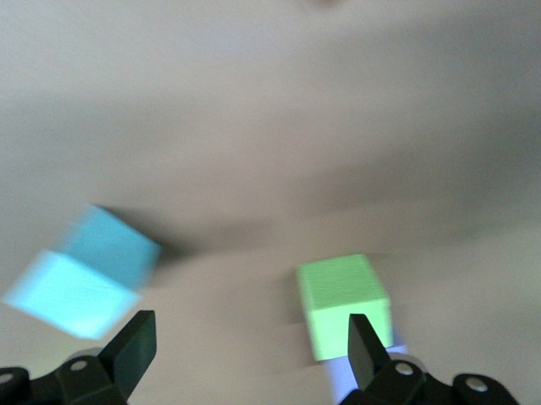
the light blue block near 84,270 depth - 21 cm
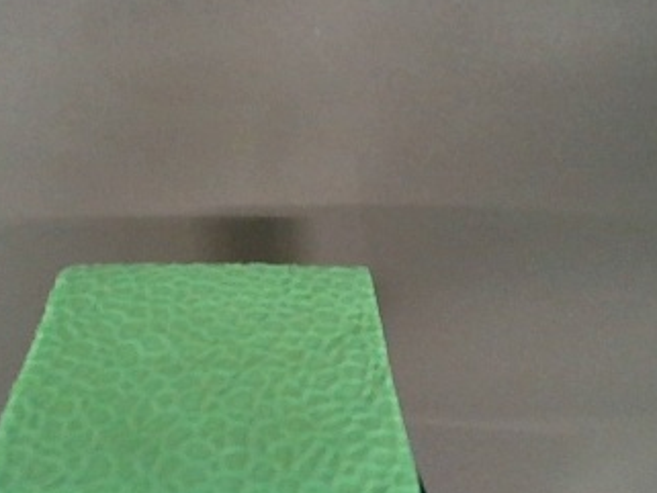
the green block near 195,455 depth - 11 cm
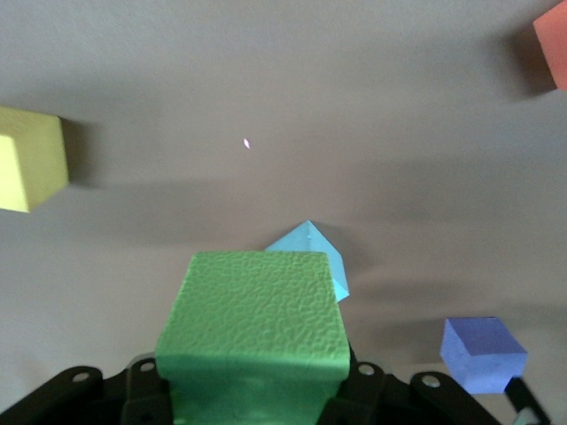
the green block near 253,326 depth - 11 cm
